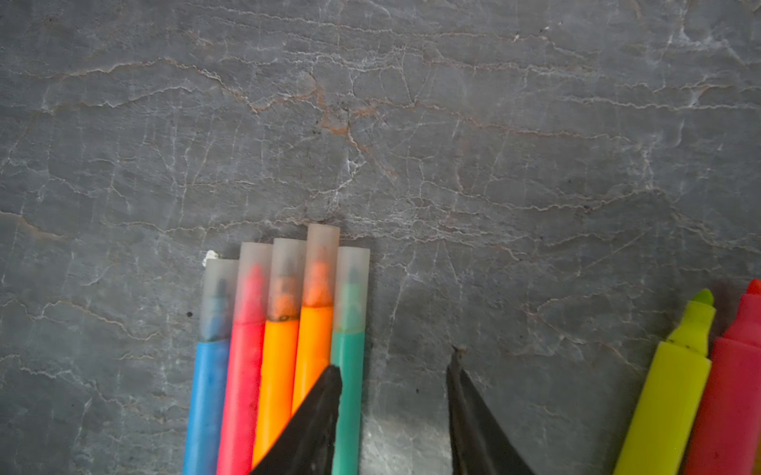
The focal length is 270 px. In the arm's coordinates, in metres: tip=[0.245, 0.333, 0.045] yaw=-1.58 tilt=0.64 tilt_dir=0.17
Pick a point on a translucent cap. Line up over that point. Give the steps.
Translucent cap: pixel (283, 279)
Going straight down, the gripper lands at: (396, 353)
Offset right in the picture ≈ -0.050 m
Offset up in the picture ≈ 0.034 m
Picture right, in the arm's axes = (cos(yaw), sin(yaw)) = (cos(-1.58), sin(-1.58)) = (-0.009, -1.000)
Picture up, in the arm's axes = (-sin(yaw), cos(yaw)) = (1.000, -0.009)
Move = offset right · picture right + offset up · picture up = -0.050 · (-0.009, -1.000) + 0.034 · (1.000, -0.009) = (0.034, 0.050) m
Target = tip + move = (0.245, 0.333) + (0.034, 0.050) = (0.279, 0.383) m
Length of the move = √(0.034² + 0.050²) = 0.060 m
Lined up before the move (within 0.02 m)? 0.060 ≥ 0.02, so no
